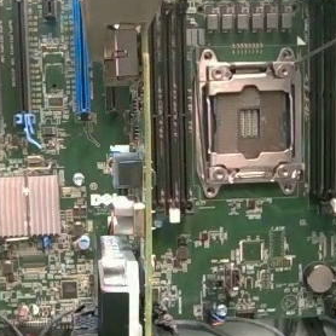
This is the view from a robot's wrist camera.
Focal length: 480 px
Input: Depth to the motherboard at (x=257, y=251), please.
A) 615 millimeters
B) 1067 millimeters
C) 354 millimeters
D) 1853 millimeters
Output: C) 354 millimeters
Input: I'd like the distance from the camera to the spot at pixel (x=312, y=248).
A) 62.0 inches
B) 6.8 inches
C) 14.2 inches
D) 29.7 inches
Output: C) 14.2 inches
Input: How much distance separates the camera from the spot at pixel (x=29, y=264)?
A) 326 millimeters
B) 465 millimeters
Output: A) 326 millimeters
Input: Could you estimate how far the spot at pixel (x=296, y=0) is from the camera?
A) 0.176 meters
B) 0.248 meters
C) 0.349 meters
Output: C) 0.349 meters
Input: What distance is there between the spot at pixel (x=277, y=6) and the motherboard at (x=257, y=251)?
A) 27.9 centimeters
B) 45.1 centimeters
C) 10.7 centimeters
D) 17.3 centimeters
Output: D) 17.3 centimeters
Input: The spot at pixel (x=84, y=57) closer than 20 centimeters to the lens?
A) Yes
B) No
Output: B) No
